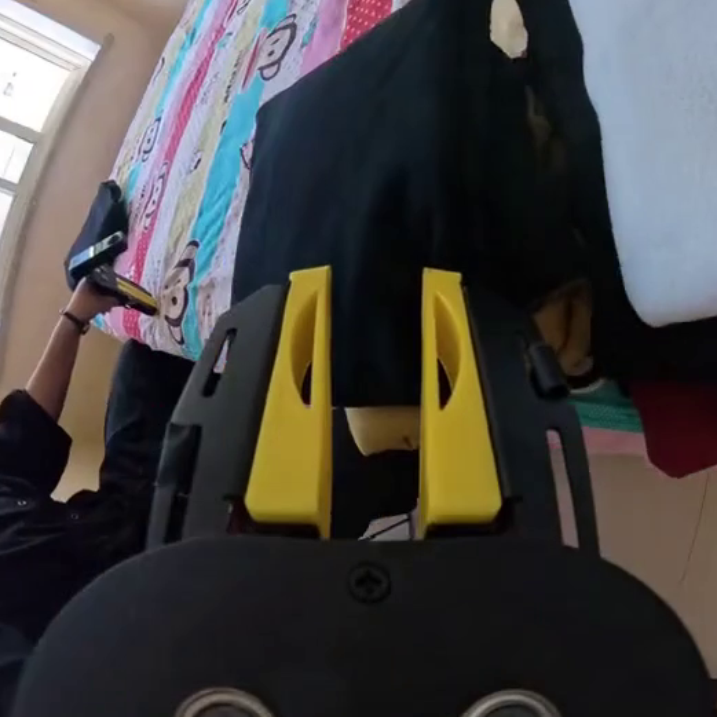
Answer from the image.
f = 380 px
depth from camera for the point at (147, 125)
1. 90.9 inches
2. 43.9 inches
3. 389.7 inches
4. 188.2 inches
2. 43.9 inches
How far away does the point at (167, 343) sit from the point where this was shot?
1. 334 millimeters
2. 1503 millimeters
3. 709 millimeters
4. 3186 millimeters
3. 709 millimeters
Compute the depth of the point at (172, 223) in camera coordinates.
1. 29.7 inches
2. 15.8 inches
1. 29.7 inches
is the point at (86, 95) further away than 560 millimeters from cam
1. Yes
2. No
1. Yes
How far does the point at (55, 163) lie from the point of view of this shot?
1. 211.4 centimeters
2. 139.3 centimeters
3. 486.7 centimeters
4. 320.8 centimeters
2. 139.3 centimeters
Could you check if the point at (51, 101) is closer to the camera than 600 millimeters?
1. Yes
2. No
2. No
